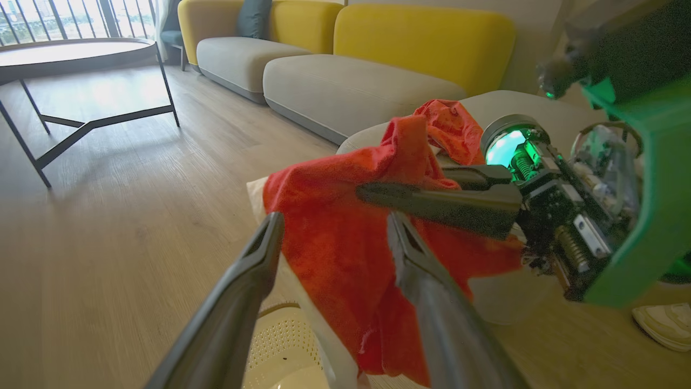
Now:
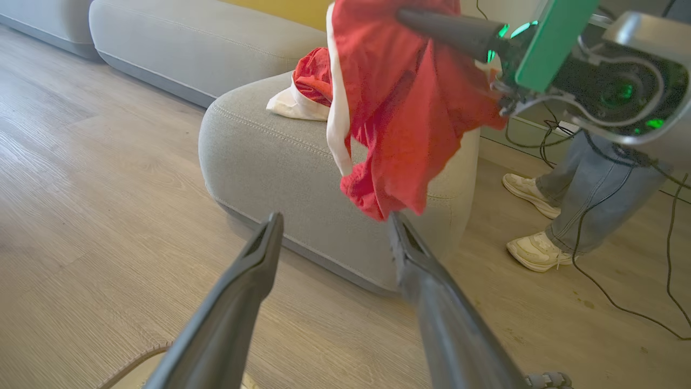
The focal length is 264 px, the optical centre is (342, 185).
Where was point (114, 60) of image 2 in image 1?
[275, 104]
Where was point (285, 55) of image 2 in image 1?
[405, 102]
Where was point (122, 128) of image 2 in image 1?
[275, 154]
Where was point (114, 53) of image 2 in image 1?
[275, 99]
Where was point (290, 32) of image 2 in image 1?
[409, 81]
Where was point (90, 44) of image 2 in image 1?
[261, 93]
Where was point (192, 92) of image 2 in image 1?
[326, 130]
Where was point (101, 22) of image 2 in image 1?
[270, 78]
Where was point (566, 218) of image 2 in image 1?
out of view
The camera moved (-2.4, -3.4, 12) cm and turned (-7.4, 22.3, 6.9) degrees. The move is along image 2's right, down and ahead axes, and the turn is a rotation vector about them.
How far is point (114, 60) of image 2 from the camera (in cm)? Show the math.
In image 1: (275, 104)
Lens distortion: too large to triangulate
Estimated depth ≈ 124.3 cm
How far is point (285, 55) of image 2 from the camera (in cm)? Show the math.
In image 1: (405, 102)
Lens distortion: small
Corrected for the turn = (405, 102) rotated by (7.4, -22.3, -6.9) degrees = (288, 62)
Shift in y = 62 - 55 = 7 px, too small to triangulate
Estimated depth ≈ 90.3 cm
